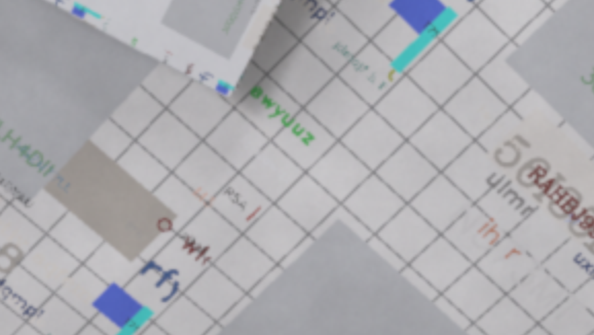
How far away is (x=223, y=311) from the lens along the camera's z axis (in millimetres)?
411

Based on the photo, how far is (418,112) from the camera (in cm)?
36.9

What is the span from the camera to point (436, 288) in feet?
1.294

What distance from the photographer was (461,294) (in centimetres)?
39.4

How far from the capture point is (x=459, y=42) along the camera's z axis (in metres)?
0.357

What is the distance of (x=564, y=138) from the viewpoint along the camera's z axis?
365 millimetres

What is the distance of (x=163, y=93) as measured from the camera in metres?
0.381
